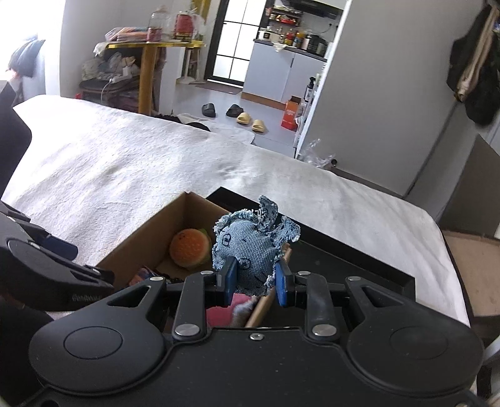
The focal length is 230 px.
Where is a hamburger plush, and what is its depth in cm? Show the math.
Location: (189, 247)
Edges: (187, 270), (192, 228)
Apparent size = √((192 − 187)² + (270 − 228)²) = 42 px
Physical size ≈ 5.4 cm
Distance = focal length × physical size ÷ apparent size = 230 × 5.4 ÷ 42 = 29.6 cm
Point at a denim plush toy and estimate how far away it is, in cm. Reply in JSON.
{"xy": [250, 250], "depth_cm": 12.7}
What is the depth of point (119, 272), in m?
0.207
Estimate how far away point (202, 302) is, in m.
0.071
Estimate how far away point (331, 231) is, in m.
0.450
